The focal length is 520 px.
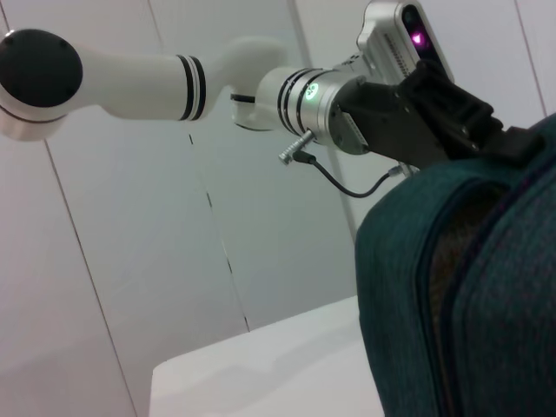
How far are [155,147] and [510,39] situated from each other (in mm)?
903

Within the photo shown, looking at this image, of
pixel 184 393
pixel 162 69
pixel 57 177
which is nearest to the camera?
pixel 162 69

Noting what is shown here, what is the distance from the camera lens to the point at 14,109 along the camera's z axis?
0.388m

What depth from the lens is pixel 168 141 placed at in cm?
132.9

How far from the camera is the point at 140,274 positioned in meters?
1.340

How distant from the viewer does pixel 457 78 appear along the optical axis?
30.55 inches

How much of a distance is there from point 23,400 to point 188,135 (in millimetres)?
790

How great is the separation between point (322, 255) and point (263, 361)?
30.42 inches

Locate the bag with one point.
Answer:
[486,296]

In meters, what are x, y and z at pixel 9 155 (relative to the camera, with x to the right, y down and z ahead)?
(-0.673, -0.135, 1.305)

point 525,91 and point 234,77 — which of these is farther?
point 525,91

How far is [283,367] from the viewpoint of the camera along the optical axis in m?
0.578

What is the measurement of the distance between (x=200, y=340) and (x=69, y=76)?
1064mm

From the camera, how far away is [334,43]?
114.9 centimetres

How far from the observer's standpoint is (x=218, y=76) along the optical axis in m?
0.468

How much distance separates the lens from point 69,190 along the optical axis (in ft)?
4.336

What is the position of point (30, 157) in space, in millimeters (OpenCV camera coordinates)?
(-624, -129, 1310)

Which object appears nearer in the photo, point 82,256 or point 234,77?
point 234,77
